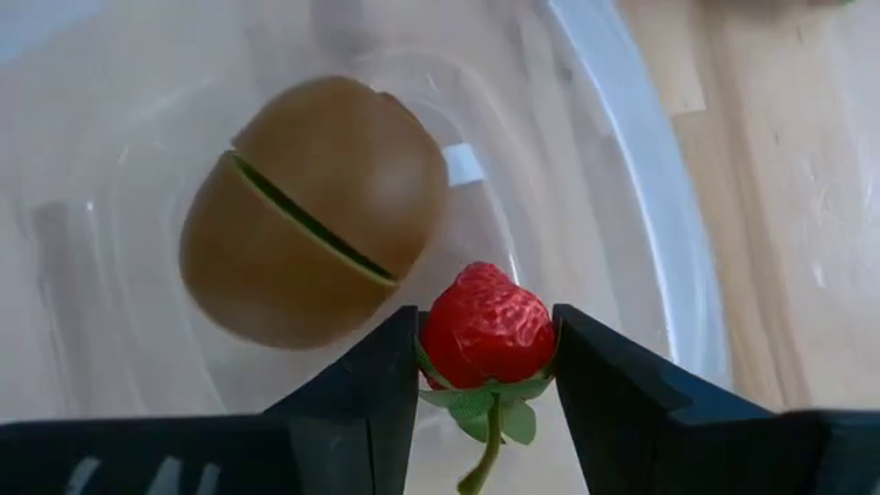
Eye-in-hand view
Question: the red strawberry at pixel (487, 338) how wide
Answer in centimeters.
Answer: The span of the red strawberry at pixel (487, 338) from edge to edge is 2.5 cm.

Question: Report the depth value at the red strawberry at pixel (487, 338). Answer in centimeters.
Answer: From the viewpoint of this photo, the red strawberry at pixel (487, 338) is 9.0 cm away.

